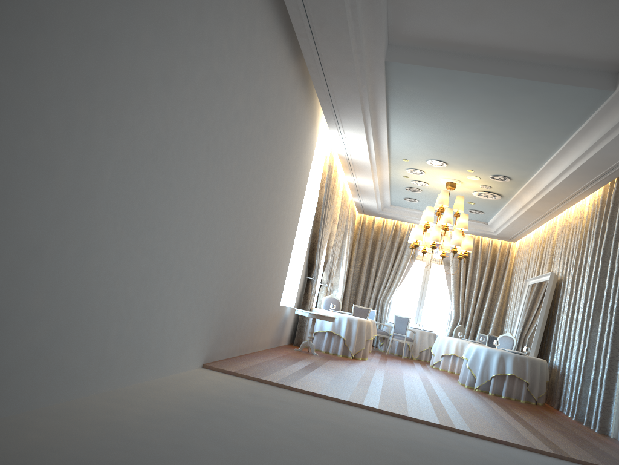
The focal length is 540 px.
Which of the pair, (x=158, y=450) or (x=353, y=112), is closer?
(x=158, y=450)

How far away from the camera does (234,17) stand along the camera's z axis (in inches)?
202

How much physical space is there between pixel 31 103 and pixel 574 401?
9331mm

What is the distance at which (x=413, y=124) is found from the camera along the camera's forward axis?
9.32 metres

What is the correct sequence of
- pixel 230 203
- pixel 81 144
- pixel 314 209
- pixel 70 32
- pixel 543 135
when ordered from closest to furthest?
pixel 70 32, pixel 81 144, pixel 230 203, pixel 543 135, pixel 314 209

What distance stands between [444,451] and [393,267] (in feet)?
41.1

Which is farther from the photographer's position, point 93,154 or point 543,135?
point 543,135

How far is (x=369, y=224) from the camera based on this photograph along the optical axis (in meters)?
17.6

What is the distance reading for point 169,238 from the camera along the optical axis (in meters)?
4.68

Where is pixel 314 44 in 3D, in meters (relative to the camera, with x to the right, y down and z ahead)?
(0.06, -2.33, 6.65)

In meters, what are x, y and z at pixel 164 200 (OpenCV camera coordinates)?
(-1.20, -0.26, 4.44)

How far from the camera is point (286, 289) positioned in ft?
36.1

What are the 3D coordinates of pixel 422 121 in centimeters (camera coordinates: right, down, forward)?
(191, -188, 909)

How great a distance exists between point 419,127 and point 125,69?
669 cm

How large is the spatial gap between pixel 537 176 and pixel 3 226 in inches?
388

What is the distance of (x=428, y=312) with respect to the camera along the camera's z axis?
23.3m

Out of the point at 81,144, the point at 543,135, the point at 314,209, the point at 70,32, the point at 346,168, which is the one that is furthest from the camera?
the point at 346,168

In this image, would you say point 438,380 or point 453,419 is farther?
point 438,380

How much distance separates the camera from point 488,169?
10.9 metres

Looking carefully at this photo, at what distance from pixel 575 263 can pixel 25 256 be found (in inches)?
405

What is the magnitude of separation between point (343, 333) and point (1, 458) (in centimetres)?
881

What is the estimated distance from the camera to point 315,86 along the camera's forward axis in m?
7.95

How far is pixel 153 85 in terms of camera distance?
3.92 m
